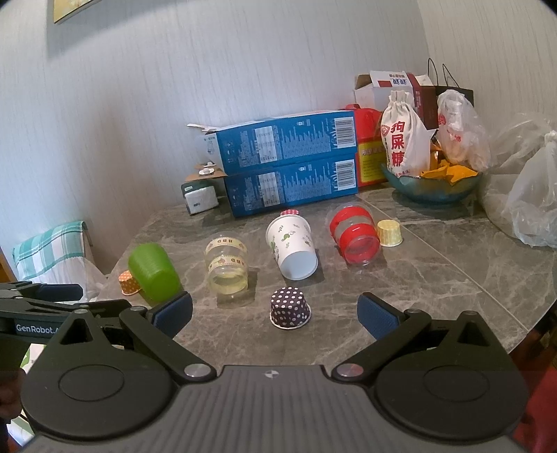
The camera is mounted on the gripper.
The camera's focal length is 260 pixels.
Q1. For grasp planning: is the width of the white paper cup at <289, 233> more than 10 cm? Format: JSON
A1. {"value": false}

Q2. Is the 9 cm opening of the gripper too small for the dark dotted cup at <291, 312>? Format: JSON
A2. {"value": false}

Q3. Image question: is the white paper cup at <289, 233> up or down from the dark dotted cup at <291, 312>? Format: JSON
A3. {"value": "up"}

